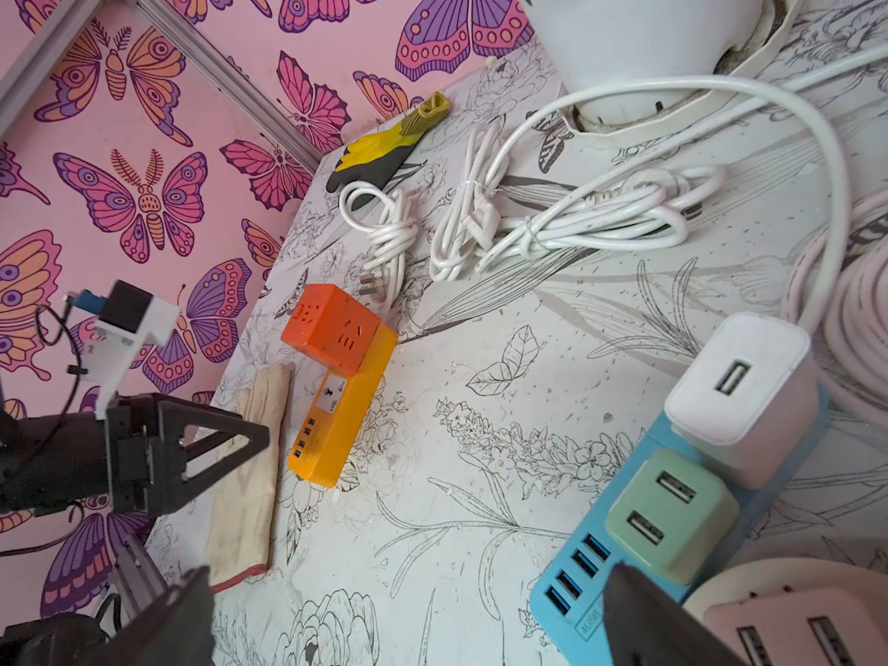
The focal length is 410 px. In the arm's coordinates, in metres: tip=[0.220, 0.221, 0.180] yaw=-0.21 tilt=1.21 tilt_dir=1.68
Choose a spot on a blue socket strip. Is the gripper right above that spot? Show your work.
Blue socket strip: at (576, 609)
Where the gripper would land: (635, 642)
Offset right in the picture ~ -0.015 m
Offset up in the picture ~ 0.011 m
Picture right, in the arm's axes = (cos(yaw), sin(yaw)) = (cos(-0.21), sin(-0.21)) = (0.978, -0.208)
Picture up, in the arm's axes = (-sin(yaw), cos(yaw)) = (0.208, 0.978)
Move = offset right * picture right + offset up * picture up = -0.015 * (0.978, -0.208) + 0.011 * (0.208, 0.978) = (-0.012, 0.014) m
Goal = tip + move = (0.220, 0.221) + (-0.012, 0.014) = (0.208, 0.235) m
Distance to move = sqrt((-0.012)**2 + 0.014**2) = 0.018 m
Lined up (within 0.02 m)? 0.018 < 0.02, so yes
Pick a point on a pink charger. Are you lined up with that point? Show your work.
Pink charger: at (803, 639)
Where the gripper would land: (635, 642)
Offset right in the picture ~ 0.066 m
Offset up in the picture ~ -0.005 m
Picture right, in the arm's axes = (cos(yaw), sin(yaw)) = (cos(-0.21), sin(-0.21)) = (0.978, -0.208)
Picture up, in the arm's axes = (-sin(yaw), cos(yaw)) = (0.208, 0.978)
Move = offset right * picture right + offset up * picture up = 0.066 * (0.978, -0.208) + (-0.005) * (0.208, 0.978) = (0.064, -0.019) m
Goal = tip + move = (0.220, 0.221) + (0.064, -0.019) = (0.284, 0.202) m
Distance to move = sqrt(0.064**2 + (-0.019)**2) = 0.067 m
Lined up (within 0.02 m)? 0.067 >= 0.02, so no
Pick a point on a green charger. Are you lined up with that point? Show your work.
Green charger: at (669, 513)
Where the gripper would land: (635, 642)
Offset right in the picture ~ 0.043 m
Offset up in the picture ~ 0.032 m
Picture right, in the arm's axes = (cos(yaw), sin(yaw)) = (cos(-0.21), sin(-0.21)) = (0.978, -0.208)
Picture up, in the arm's axes = (-sin(yaw), cos(yaw)) = (0.208, 0.978)
Move = offset right * picture right + offset up * picture up = 0.043 * (0.978, -0.208) + 0.032 * (0.208, 0.978) = (0.049, 0.022) m
Goal = tip + move = (0.220, 0.221) + (0.049, 0.022) = (0.269, 0.243) m
Distance to move = sqrt(0.049**2 + 0.022**2) = 0.054 m
Lined up (within 0.02 m)? 0.054 >= 0.02, so no
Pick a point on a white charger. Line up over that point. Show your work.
White charger: at (739, 380)
Where the gripper would land: (635, 642)
Offset right in the picture ~ 0.079 m
Offset up in the picture ~ 0.064 m
Picture right, in the arm's axes = (cos(yaw), sin(yaw)) = (cos(-0.21), sin(-0.21)) = (0.978, -0.208)
Picture up, in the arm's axes = (-sin(yaw), cos(yaw)) = (0.208, 0.978)
Move = offset right * picture right + offset up * picture up = 0.079 * (0.978, -0.208) + 0.064 * (0.208, 0.978) = (0.091, 0.046) m
Goal = tip + move = (0.220, 0.221) + (0.091, 0.046) = (0.311, 0.267) m
Distance to move = sqrt(0.091**2 + 0.046**2) = 0.102 m
Lined up already (within 0.02 m)? 0.102 >= 0.02, so no
